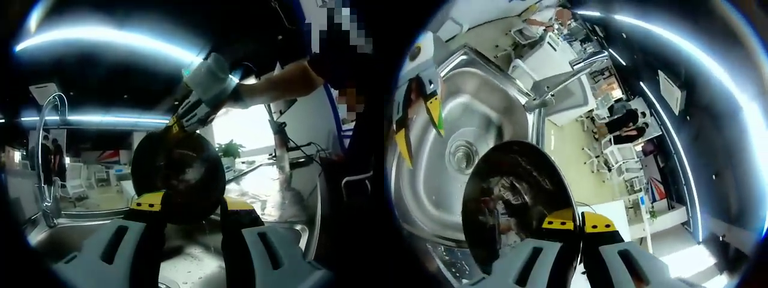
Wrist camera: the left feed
How far away does point column 180, row 157 sit from the point where this was shot?
[A] 0.629 m [B] 0.156 m [C] 0.395 m [D] 0.249 m
D
